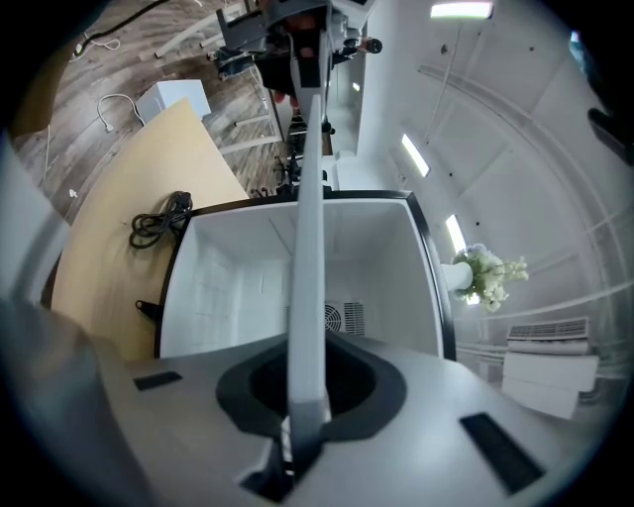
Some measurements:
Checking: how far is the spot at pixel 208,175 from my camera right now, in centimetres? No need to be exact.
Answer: It's 35 cm away.
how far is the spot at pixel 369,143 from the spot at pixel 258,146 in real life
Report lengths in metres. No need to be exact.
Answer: I'd say 3.00 m.
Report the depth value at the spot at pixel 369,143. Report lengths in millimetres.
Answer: 3414 mm or so.
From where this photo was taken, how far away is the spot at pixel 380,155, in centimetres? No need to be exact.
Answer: The depth is 374 cm.
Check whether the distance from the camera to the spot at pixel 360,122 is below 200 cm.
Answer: nope
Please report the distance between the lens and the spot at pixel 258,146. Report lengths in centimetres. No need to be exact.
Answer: Estimated at 206 cm.
